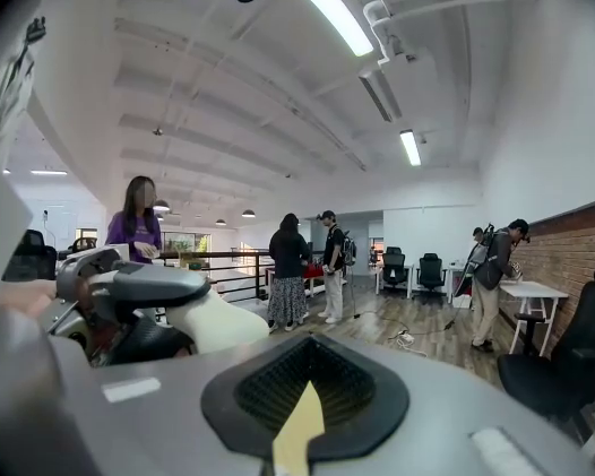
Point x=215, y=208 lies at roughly 6.90 meters from the camera.
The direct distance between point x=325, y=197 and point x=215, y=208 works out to 4.57 meters.
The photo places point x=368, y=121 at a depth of 2.76 meters.
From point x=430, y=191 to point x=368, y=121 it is 2.30 meters.
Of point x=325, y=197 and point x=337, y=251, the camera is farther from point x=325, y=197.
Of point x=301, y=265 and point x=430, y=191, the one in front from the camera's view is point x=301, y=265.
